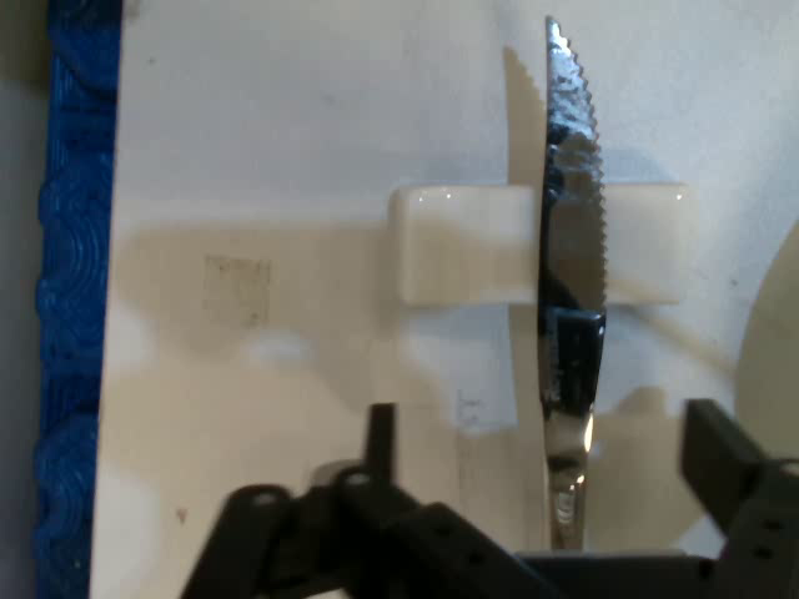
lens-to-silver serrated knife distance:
197 mm.
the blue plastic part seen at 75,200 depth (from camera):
445 mm.
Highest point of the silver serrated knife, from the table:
20 mm.
